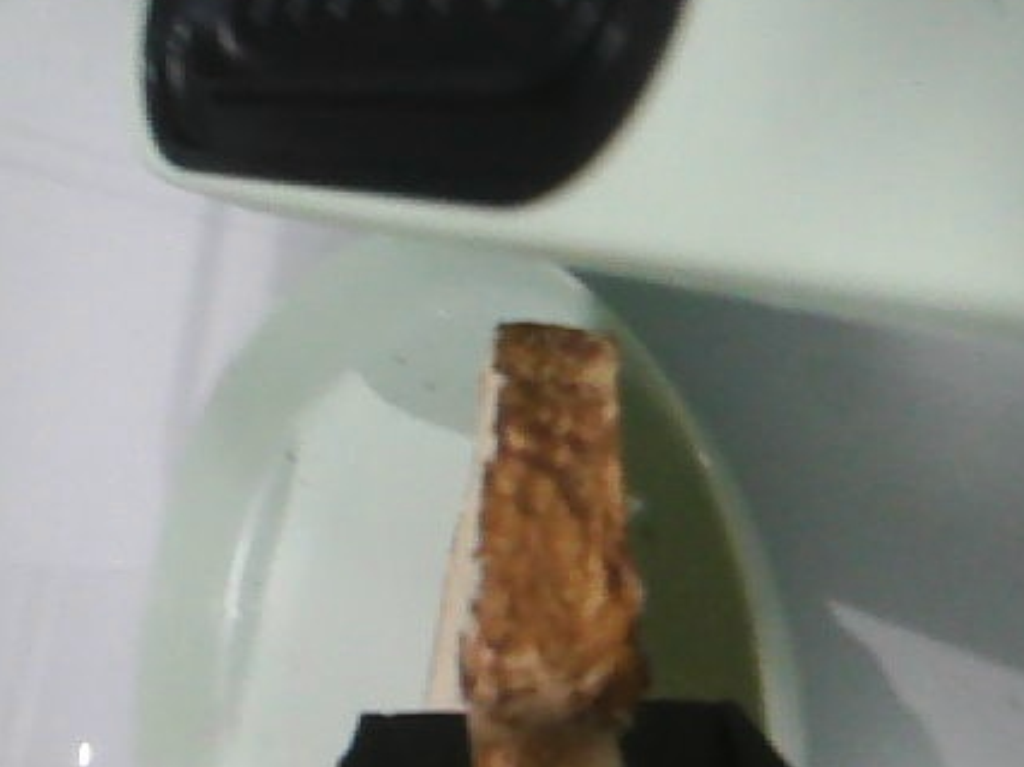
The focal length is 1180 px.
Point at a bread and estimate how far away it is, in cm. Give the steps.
Location: (556, 676)
Edges: (467, 702), (635, 702)
Size in the image = 635 - 467 = 168 px
Physical size ~ 1.2 cm
Distance from the camera = focal length * physical size / size in the image = 1180 * 1.2 / 168 = 8.4 cm
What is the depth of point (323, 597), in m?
0.26
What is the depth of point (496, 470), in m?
0.10
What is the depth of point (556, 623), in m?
0.09
